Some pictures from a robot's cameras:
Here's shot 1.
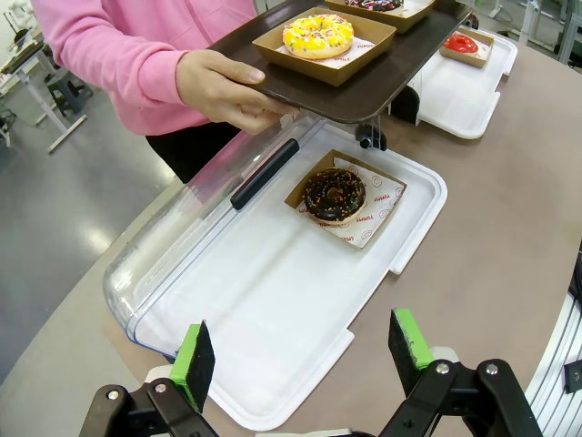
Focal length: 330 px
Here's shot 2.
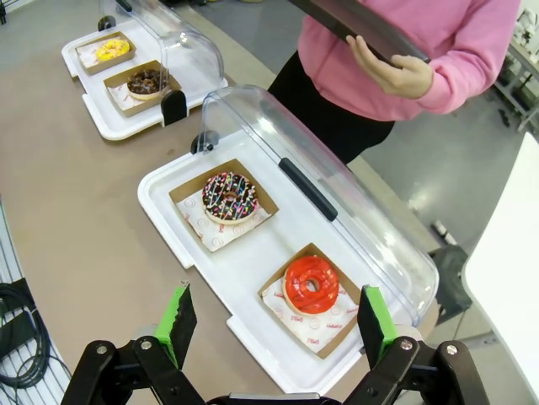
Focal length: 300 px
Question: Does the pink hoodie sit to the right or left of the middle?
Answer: Right

